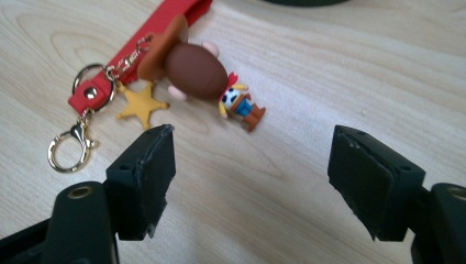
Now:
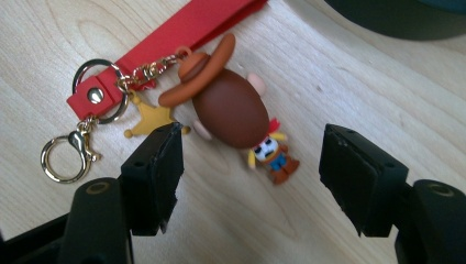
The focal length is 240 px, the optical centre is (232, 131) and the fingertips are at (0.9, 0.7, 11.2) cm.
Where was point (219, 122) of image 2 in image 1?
[185, 74]
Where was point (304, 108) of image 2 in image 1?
[259, 68]
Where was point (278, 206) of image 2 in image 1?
[258, 151]
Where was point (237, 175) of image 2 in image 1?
[216, 132]
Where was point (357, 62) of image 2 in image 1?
[290, 29]
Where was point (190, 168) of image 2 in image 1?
[175, 136]
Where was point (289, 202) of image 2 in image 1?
[267, 145]
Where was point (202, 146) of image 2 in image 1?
[182, 115]
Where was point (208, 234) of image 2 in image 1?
[201, 192]
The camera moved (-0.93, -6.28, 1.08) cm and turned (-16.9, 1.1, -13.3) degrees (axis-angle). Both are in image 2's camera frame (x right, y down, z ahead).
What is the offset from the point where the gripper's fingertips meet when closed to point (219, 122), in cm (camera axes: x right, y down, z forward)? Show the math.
In image 1: (185, 74)
Lens distortion: small
With the camera's turn undone = (185, 74) rotated by (16.9, -1.1, 13.3) degrees = (199, -21)
Parallax in y = -21 - 122 = -143 px
Pixels from centre = -21 - 131 = -152 px
Depth = (focal length * move down - pixels from centre * move ahead) / parallax = (240 * (-6.28) - (-152) * 1.08) / (-143) = (-1507.2 - (-164.16)) / (-143) = -1343.04 / (-143) = 9.4 cm
Right of the camera = (x - centre x) * depth / focal length = (219 - 232) * 9.4 / 240 = -0.5 cm
Down from the camera = (y - centre y) * depth / focal length = (122 - 131) * 9.4 / 240 = -0.4 cm
From the fingertips = (right, down, depth) - fingertips = (-0.5, -0.4, 9.4) - (0.9, 0.7, 11.2) = (-1.4, -1.1, -1.8) cm
Would closing now pinch that exact spot? maybe
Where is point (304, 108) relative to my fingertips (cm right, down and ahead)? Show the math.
In image 1: (259, 68)
Lens distortion: small
With the camera's turn undone = (259, 68) rotated by (16.9, -1.1, 13.3) degrees = (282, -7)
Parallax in y = -7 - 108 = -115 px
Pixels from centre = -7 - 131 = -138 px
Depth = (focal length * move down - pixels from centre * move ahead) / parallax = (240 * (-6.28) - (-138) * 1.08) / (-115) = (-1507.2 - (-149.04)) / (-115) = -1358.16 / (-115) = 11.8 cm
Right of the camera = (x - centre x) * depth / focal length = (304 - 232) * 11.8 / 240 = 3.5 cm
Down from the camera = (y - centre y) * depth / focal length = (108 - 131) * 11.8 / 240 = -1.1 cm
From the fingertips = (right, down, depth) - fingertips = (3.5, -1.1, 11.8) - (0.9, 0.7, 11.2) = (2.6, -1.8, 0.6) cm
Would closing now pinch that exact spot? maybe
